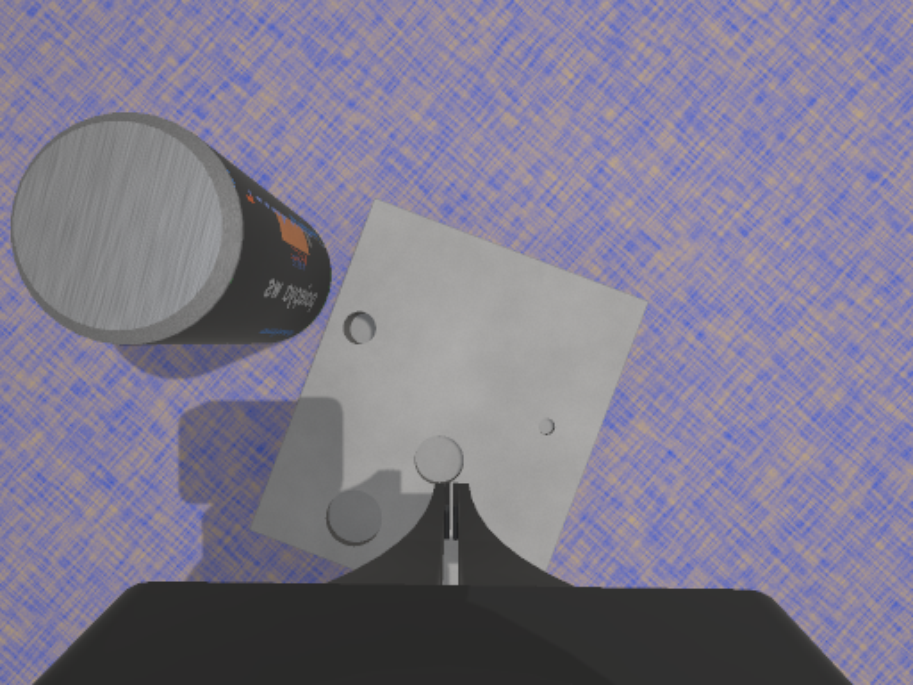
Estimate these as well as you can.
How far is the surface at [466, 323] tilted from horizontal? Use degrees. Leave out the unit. 0
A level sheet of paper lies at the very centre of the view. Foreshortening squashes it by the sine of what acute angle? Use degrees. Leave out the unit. 90
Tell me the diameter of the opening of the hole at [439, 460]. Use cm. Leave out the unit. 2
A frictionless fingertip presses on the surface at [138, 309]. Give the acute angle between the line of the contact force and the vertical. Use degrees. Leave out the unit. 0
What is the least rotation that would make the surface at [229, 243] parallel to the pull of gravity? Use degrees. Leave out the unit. 46
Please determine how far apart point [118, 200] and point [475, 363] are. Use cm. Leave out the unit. 15
